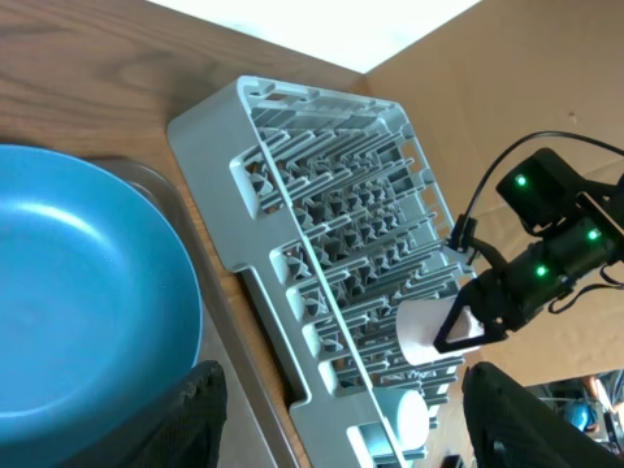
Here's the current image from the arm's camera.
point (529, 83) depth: 82.7 centimeters
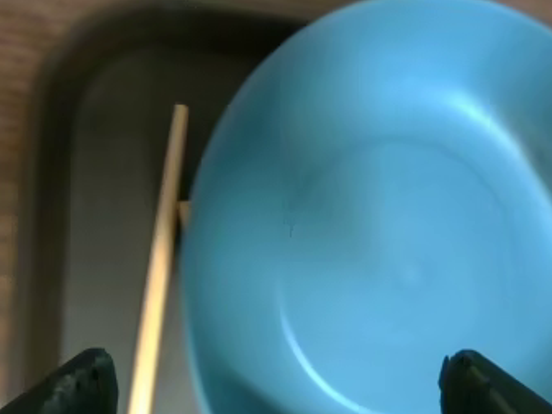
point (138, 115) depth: 20.1 centimeters
